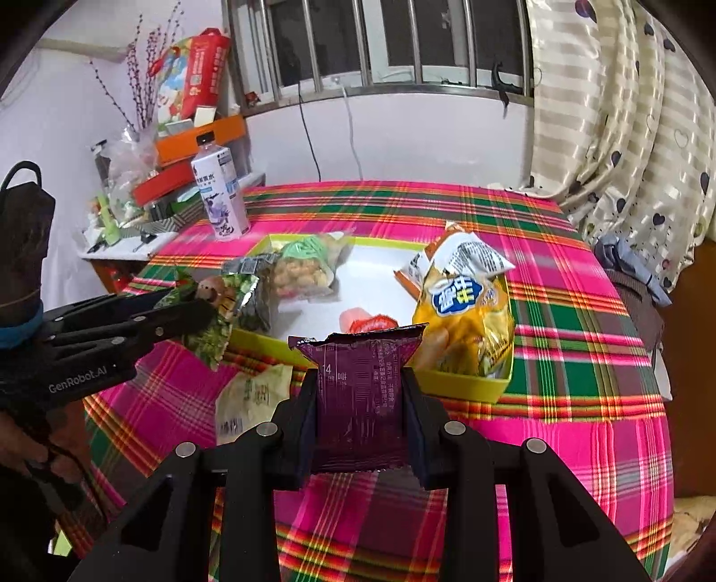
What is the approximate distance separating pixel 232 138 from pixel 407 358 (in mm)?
855

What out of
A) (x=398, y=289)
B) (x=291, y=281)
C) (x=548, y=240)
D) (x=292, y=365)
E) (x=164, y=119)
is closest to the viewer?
(x=292, y=365)

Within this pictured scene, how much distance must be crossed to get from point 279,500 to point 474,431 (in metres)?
0.14

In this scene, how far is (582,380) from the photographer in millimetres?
173

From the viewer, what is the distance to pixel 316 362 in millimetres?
106

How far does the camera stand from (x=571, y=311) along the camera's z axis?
23.1cm

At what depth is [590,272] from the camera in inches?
10.76

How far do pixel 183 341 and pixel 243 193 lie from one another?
595 mm

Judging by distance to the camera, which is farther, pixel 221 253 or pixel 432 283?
pixel 221 253

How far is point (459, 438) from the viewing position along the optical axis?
6.9 centimetres

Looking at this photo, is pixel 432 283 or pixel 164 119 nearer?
pixel 432 283

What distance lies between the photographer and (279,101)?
0.64 metres

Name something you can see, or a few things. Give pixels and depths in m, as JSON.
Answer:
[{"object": "yellow tray", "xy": [465, 381], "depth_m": 0.166}, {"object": "purple packet", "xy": [362, 394], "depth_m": 0.099}]

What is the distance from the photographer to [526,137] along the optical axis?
510 millimetres

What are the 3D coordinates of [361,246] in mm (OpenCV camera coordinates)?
(4, -65, 303)

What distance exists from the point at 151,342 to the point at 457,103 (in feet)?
2.47

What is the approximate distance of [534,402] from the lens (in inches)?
6.74

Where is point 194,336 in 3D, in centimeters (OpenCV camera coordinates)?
(-10.1, 2.0, 14.8)
